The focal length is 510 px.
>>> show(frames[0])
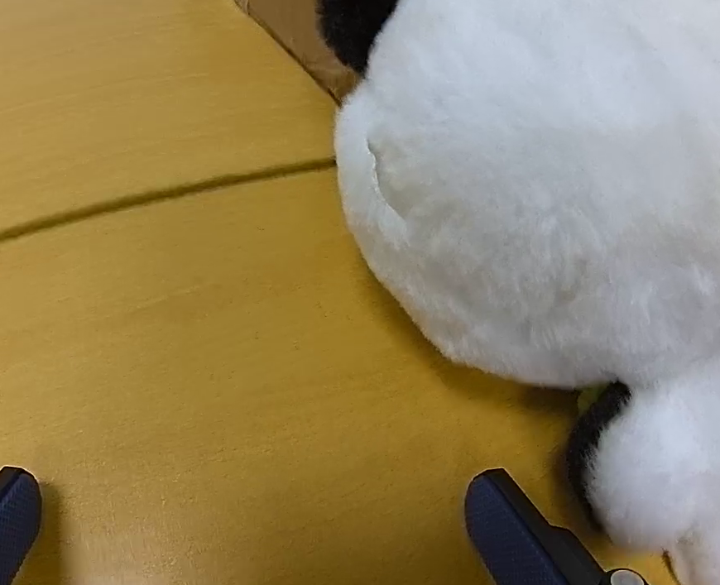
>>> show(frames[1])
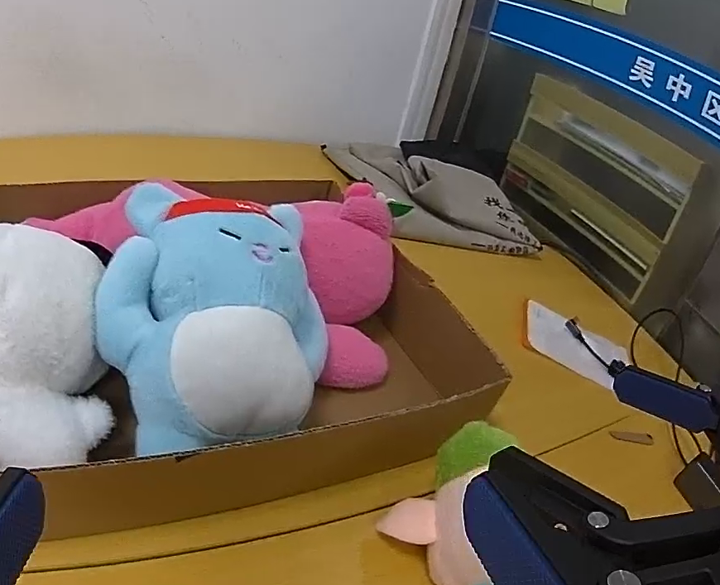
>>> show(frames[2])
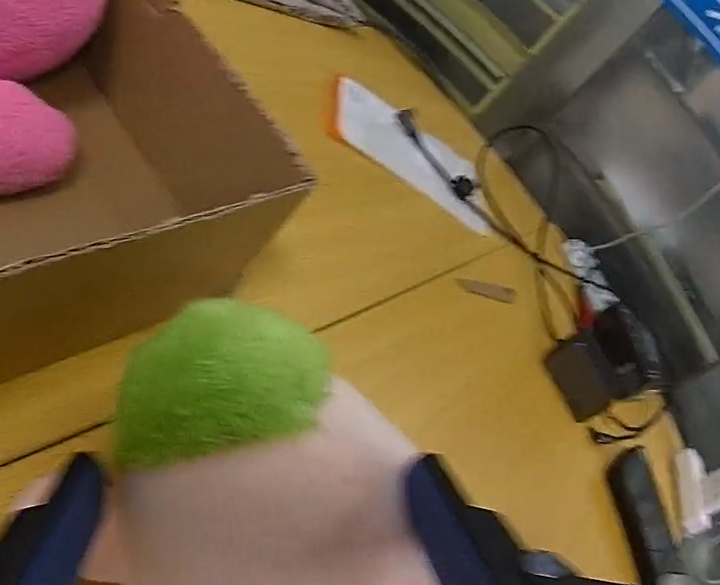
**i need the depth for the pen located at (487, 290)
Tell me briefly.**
The depth of the pen located at (487, 290) is 42.0 centimetres.

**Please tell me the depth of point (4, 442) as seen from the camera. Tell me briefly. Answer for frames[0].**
In camera coordinates, point (4, 442) has a depth of 10.5 centimetres.

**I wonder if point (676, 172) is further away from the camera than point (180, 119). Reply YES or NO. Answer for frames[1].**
NO

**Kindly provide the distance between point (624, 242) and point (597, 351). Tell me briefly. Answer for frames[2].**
The estimated distance from point (597, 351) to point (624, 242) is 29.4 centimetres.

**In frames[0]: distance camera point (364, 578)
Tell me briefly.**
Point (364, 578) lies at roughly 10.4 centimetres from the camera.

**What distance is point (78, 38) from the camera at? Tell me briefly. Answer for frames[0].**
The camera sees point (78, 38) at a depth of 26.0 centimetres.

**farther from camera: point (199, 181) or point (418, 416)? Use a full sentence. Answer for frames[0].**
Between point (199, 181) and point (418, 416), the one lying at greater depth is point (199, 181).

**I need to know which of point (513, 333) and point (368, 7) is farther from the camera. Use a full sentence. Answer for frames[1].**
Of point (513, 333) and point (368, 7), the more distant from the viewpoint is point (368, 7).

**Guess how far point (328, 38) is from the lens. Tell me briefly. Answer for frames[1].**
Point (328, 38) appears at a camera distance of 92.4 centimetres.

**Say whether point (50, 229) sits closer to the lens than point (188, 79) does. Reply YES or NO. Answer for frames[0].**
YES

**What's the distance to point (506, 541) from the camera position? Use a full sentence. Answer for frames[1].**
The distance between the camera and point (506, 541) comes out to 9.2 centimetres.

